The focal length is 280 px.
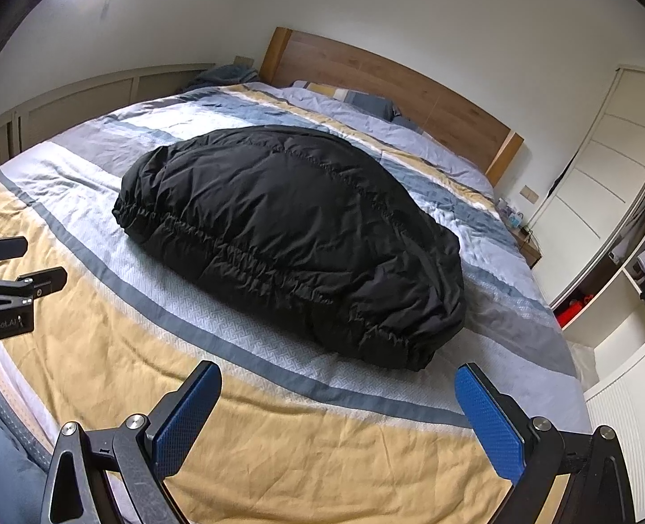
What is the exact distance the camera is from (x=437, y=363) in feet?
1.194

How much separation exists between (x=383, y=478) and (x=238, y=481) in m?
0.152

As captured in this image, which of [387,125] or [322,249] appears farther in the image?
[387,125]

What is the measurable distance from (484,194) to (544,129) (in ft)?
3.005

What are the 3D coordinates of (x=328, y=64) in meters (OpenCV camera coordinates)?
(0.021, -1.334, 1.501)

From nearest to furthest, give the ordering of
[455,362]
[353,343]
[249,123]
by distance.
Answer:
[353,343], [455,362], [249,123]

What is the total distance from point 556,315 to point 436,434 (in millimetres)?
1690

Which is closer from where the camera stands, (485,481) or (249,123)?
(485,481)

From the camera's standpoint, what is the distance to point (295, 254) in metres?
0.283

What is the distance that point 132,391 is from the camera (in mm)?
206

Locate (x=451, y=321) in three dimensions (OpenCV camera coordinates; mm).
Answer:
(154, 70, 298)

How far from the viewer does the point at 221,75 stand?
1456 millimetres

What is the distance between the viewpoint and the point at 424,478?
0.745 feet

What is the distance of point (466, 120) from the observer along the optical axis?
1.485 m

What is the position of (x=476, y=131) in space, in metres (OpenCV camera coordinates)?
(1.016, -0.911, 1.500)

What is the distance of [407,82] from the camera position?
1.462m

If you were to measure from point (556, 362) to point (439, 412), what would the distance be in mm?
453

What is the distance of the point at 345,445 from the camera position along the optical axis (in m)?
0.244

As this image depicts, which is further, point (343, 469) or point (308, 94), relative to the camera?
point (308, 94)

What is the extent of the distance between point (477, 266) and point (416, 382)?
17.96 inches

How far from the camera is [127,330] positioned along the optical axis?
9.79 inches

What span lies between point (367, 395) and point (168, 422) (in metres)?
0.276

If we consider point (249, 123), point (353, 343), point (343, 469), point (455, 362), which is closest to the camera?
point (343, 469)
